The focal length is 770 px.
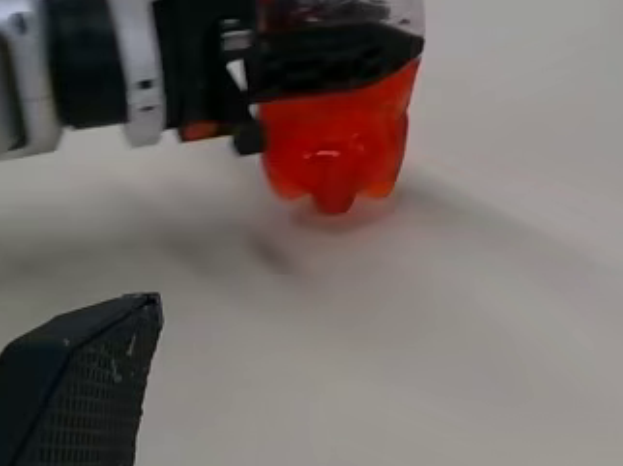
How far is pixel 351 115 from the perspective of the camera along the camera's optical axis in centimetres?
31.4

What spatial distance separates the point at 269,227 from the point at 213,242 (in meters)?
0.027

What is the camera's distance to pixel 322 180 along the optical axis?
1.079 feet

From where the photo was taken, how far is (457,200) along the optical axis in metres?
0.371

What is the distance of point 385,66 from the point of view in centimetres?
30.4

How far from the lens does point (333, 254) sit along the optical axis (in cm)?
33.1

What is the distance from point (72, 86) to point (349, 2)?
4.18 inches

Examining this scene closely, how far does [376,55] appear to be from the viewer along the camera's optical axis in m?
0.300

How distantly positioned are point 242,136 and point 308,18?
5.1cm

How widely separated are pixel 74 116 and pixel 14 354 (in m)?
0.218

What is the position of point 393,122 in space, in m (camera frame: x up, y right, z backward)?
(0.047, 0.036, -0.329)

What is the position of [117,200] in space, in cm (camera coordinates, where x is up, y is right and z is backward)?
(1.5, -9.0, -35.9)

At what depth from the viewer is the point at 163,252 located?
0.327 m

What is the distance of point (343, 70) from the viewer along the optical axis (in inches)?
11.68

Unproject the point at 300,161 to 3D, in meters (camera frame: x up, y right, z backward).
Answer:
(0.030, -0.004, -0.323)

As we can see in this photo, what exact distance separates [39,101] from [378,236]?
15.2cm

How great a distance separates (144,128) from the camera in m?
0.287
